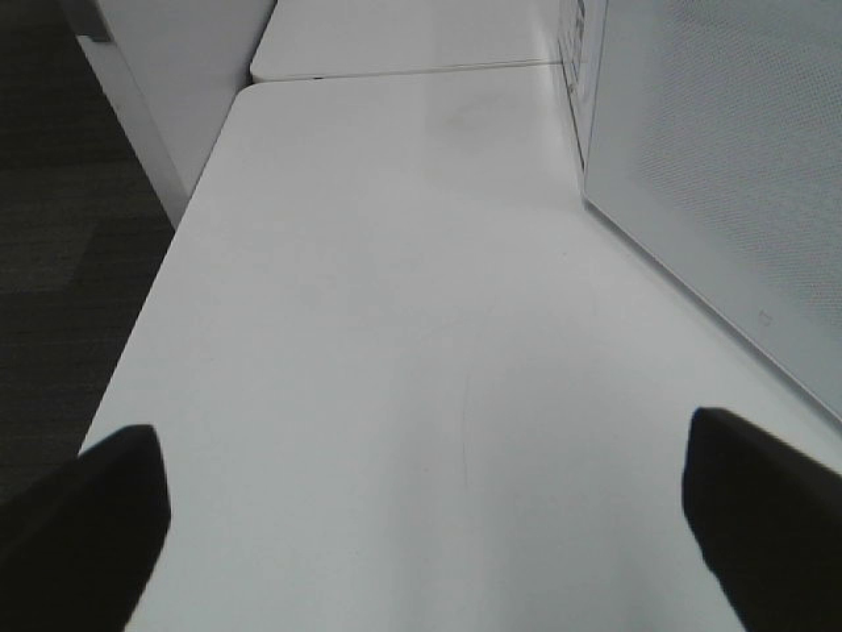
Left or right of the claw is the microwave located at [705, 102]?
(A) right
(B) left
(A) right
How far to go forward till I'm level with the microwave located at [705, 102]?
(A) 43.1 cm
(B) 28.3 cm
(B) 28.3 cm
